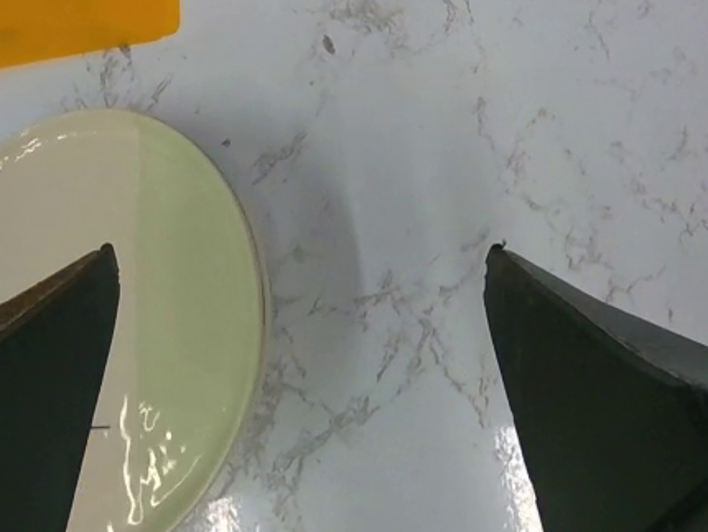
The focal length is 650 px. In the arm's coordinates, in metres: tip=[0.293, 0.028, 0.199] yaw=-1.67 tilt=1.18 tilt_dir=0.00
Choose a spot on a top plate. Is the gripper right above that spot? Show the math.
Top plate: at (172, 308)
Spot straight below the gripper: (388, 325)
Gap right in the picture ~ -0.091 m
Gap up in the picture ~ 0.006 m
Picture right, in the arm's axes = (cos(yaw), sin(yaw)) = (cos(-1.67), sin(-1.67)) = (-0.099, -0.995)
Picture up, in the arm's axes = (-sin(yaw), cos(yaw)) = (0.995, -0.099)
Move = gap right * picture right + gap up * picture up = -0.091 * (-0.099, -0.995) + 0.006 * (0.995, -0.099) = (0.015, 0.090) m
New position = tip + move = (0.293, 0.028) + (0.015, 0.090) = (0.308, 0.118) m
Length of the move = sqrt(0.015**2 + 0.090**2) = 0.091 m
Lined up (within 0.02 m)? 0.091 >= 0.02, so no
